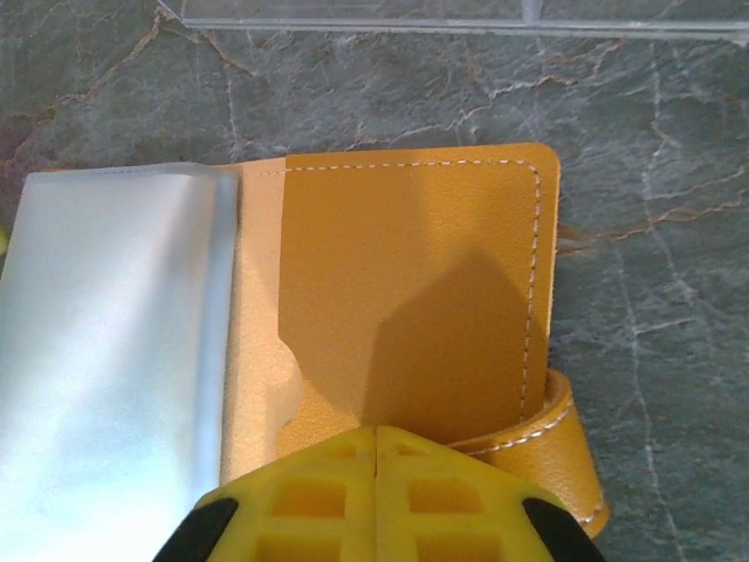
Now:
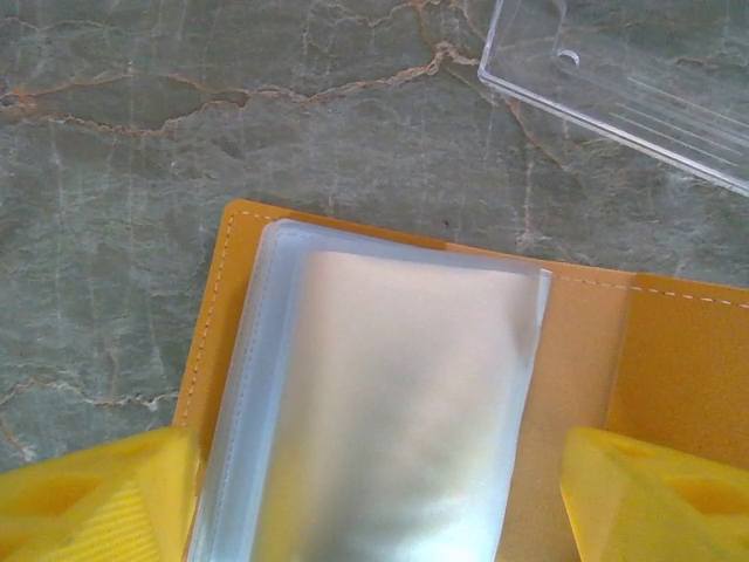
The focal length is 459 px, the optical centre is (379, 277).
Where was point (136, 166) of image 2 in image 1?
[6, 190]
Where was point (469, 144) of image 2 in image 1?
[186, 84]
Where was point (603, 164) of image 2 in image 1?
[281, 56]
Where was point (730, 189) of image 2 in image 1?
[389, 31]
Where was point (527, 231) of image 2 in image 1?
[235, 142]
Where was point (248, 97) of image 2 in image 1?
[54, 110]
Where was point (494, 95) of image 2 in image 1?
[196, 34]
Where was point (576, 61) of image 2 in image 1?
out of view
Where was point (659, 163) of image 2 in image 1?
[325, 34]
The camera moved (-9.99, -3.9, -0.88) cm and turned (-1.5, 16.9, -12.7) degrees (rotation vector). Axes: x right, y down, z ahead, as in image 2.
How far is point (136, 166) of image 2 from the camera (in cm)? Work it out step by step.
In image 1: (6, 190)
Lens distortion: small
Corrected for the turn = (6, 190) rotated by (1.5, -16.9, 12.7) degrees = (-258, 12)
Parallax in x = -258 - 136 = -394 px
Pixels from centre = -258 - 379 = -637 px
Depth = (focal length * move right - pixels from centre * move ahead) / parallax = (459 * (-9.99) - (-637) * (-0.88)) / (-394) = (-4585.41 - 560.56) / (-394) = -5145.97 / (-394) = 13.1 cm
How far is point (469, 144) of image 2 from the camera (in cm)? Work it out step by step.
In image 1: (186, 84)
Lens distortion: small
Corrected for the turn = (186, 84) rotated by (1.5, -16.9, 12.7) degrees = (58, -29)
Parallax in x = 58 - 469 = -411 px
Pixels from centre = 58 - 379 = -321 px
Depth = (focal length * move right - pixels from centre * move ahead) / parallax = (459 * (-9.99) - (-321) * (-0.88)) / (-411) = (-4585.41 - 282.48) / (-411) = -4867.89 / (-411) = 11.8 cm
